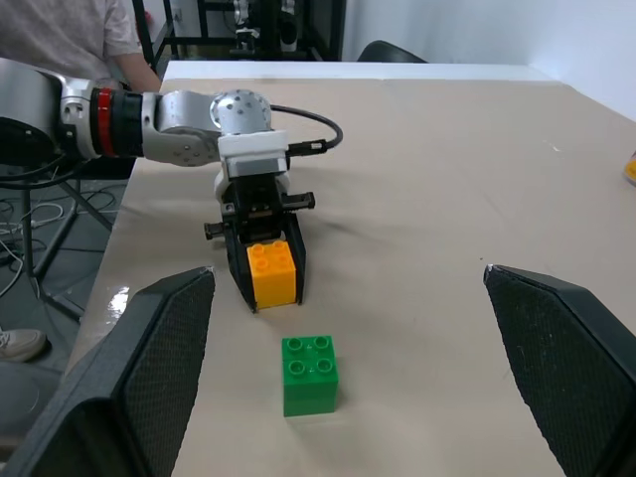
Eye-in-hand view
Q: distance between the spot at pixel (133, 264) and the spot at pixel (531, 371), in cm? 31.7 cm
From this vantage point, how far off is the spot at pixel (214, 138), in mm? 339 mm
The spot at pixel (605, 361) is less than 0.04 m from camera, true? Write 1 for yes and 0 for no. 0
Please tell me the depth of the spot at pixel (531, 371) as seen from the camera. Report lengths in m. 0.081 m
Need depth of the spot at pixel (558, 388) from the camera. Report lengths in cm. 7.2 cm
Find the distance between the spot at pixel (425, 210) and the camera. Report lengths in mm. 414 mm
